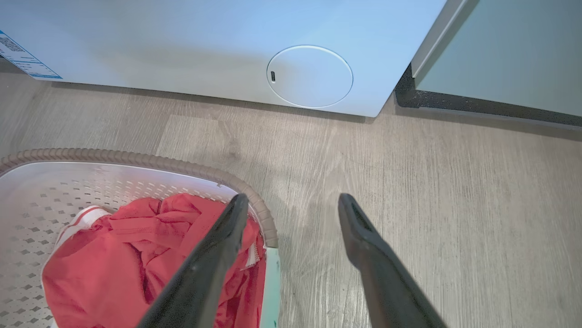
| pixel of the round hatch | x=308, y=75 |
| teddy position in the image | not in view |
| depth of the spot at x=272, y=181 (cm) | 34.3 |
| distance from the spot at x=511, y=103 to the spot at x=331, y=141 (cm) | 24.9 |
